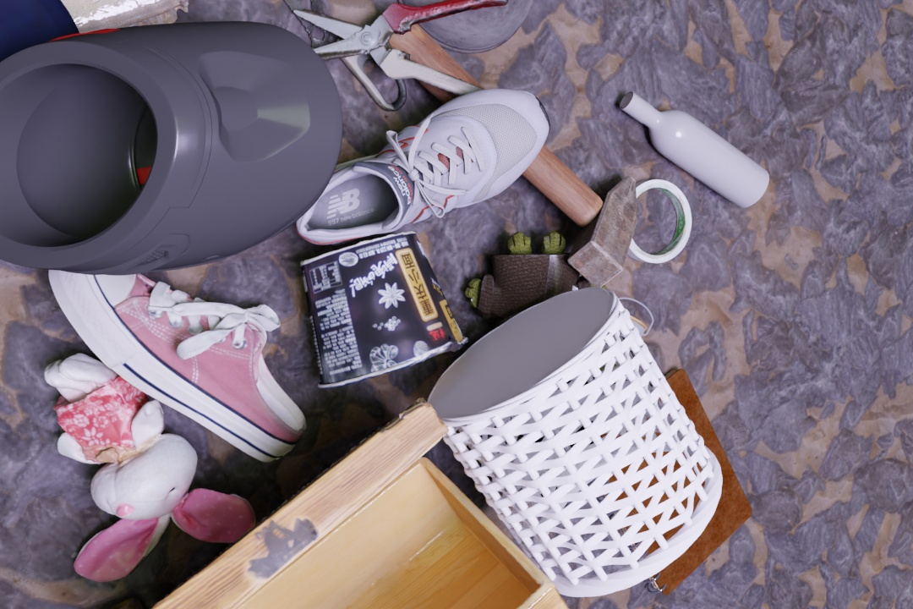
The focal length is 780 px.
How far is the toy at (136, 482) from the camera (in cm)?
62.6
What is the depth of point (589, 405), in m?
0.795
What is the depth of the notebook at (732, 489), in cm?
90.9
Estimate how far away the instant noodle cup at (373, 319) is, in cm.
68.2
